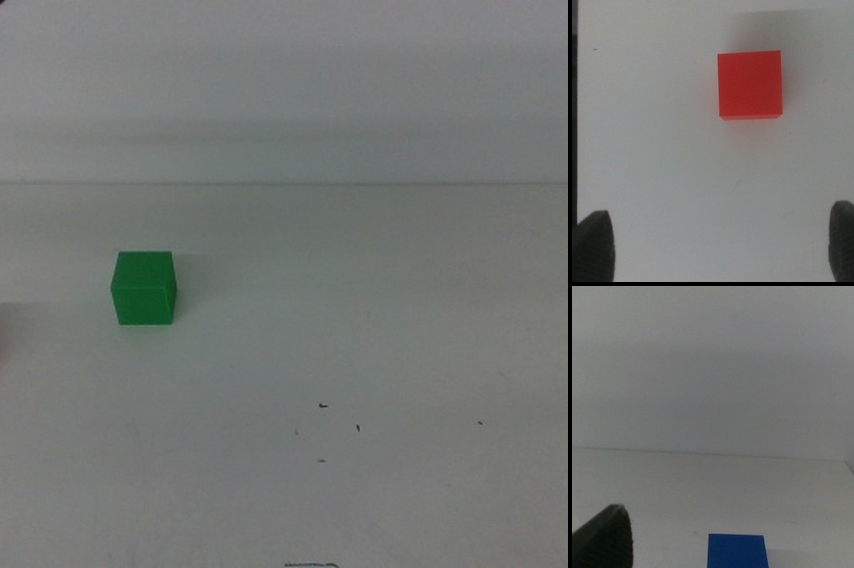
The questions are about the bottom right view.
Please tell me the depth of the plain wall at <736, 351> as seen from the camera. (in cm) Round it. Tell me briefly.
The plain wall at <736, 351> lies at roughly 62 cm from the camera.

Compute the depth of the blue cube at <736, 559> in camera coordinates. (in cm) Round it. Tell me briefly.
From the lens, the blue cube at <736, 559> is about 34 cm away.

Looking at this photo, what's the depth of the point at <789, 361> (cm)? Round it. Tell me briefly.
The camera is separated from the point at <789, 361> by 62 cm.

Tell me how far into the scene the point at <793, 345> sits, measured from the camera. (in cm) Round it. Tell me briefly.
From where the picture was taken, the point at <793, 345> is about 62 cm away.

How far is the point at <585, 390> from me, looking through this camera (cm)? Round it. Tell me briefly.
The range from the camera to the point at <585, 390> is 65 cm.

